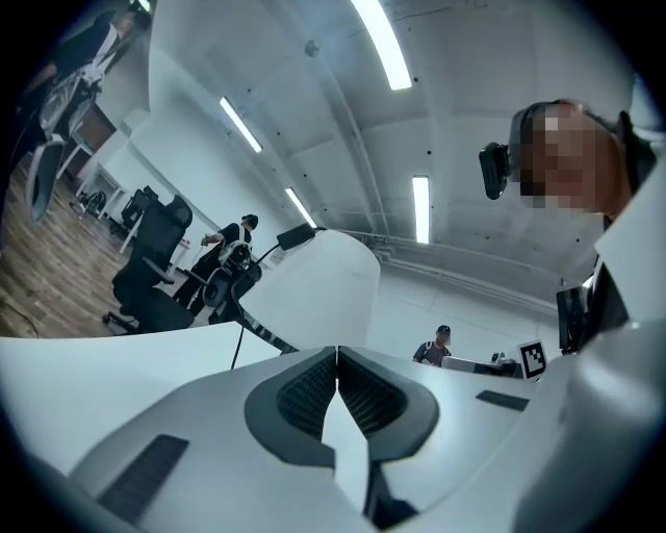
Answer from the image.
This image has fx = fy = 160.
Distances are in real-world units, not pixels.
As the crow flies, pixel (309, 158) to pixel (447, 142) is 2.46 meters.
As the crow flies, pixel (267, 231) to pixel (348, 166) is 2.81 meters.
As the crow flies, pixel (474, 206) to pixel (399, 296) is 2.26 meters.
The camera is separated from pixel (267, 231) by 4.14 meters.
The camera is separated from pixel (309, 158) by 2.79 meters.
The range from the camera to pixel (474, 206) is 2.07 meters.
